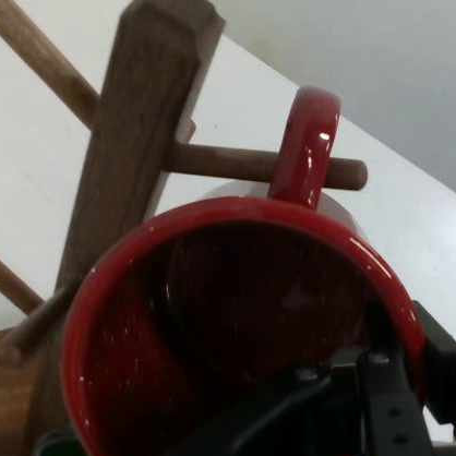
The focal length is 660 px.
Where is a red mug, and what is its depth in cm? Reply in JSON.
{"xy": [231, 289], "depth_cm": 23.2}
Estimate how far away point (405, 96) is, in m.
1.065
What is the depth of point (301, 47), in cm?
104.5
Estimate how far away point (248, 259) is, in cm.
22.7
